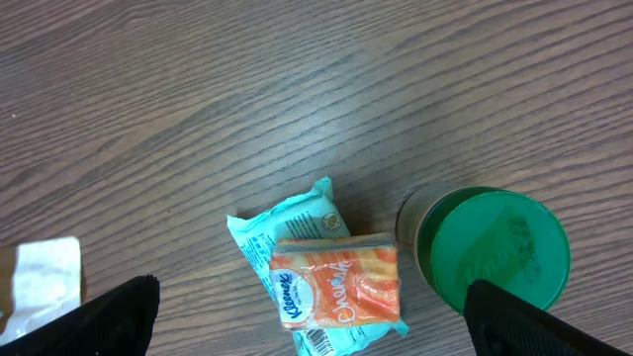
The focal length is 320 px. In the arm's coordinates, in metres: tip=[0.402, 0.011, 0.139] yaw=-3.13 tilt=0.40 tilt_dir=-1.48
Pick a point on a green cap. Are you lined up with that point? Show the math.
Green cap: pixel (499, 241)
Spot straight below the gripper: (320, 226)
Error right in the image ≈ 0.087 m
Error up in the image ≈ 0.003 m
Image right, in the arm's axes = (cos(yaw), sin(yaw)) = (cos(-3.13), sin(-3.13)) = (-1.000, -0.012)
Image up, in the arm's axes = (-sin(yaw), cos(yaw)) = (0.012, -1.000)
Move = error right × image right + error up × image up = 0.087 × (-1.000, -0.012) + 0.003 × (0.012, -1.000) = (-0.087, -0.004) m
Goal = tip + move = (0.402, 0.011) + (-0.087, -0.004) = (0.315, 0.007) m
Distance to move = √((-0.087)² + (-0.004)²) = 0.087 m
Lined up (within 0.02 m)? 0.087 ≥ 0.02, so no
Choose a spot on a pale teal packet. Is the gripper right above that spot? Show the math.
Pale teal packet: pixel (304, 218)
Spot straight below the gripper: (320, 226)
Error right in the image ≈ -0.010 m
Error up in the image ≈ 0.005 m
Image right, in the arm's axes = (cos(yaw), sin(yaw)) = (cos(-3.13), sin(-3.13)) = (-1.000, -0.012)
Image up, in the arm's axes = (-sin(yaw), cos(yaw)) = (0.012, -1.000)
Move = error right × image right + error up × image up = -0.010 × (-1.000, -0.012) + 0.005 × (0.012, -1.000) = (0.010, -0.005) m
Goal = tip + move = (0.402, 0.011) + (0.010, -0.005) = (0.412, 0.006) m
Distance to move = √(0.010² + (-0.005)²) = 0.011 m
Lined up (within 0.02 m)? 0.011 < 0.02, so yes
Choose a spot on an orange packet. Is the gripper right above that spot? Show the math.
Orange packet: pixel (332, 275)
Spot straight below the gripper: (320, 226)
Error right in the image ≈ 0.009 m
Error up in the image ≈ -0.025 m
Image right, in the arm's axes = (cos(yaw), sin(yaw)) = (cos(-3.13), sin(-3.13)) = (-1.000, -0.012)
Image up, in the arm's axes = (-sin(yaw), cos(yaw)) = (0.012, -1.000)
Move = error right × image right + error up × image up = 0.009 × (-1.000, -0.012) + (-0.025) × (0.012, -1.000) = (-0.009, 0.025) m
Goal = tip + move = (0.402, 0.011) + (-0.009, 0.025) = (0.393, 0.036) m
Distance to move = √((-0.009)² + 0.025²) = 0.027 m
Lined up (within 0.02 m)? 0.027 ≥ 0.02, so no
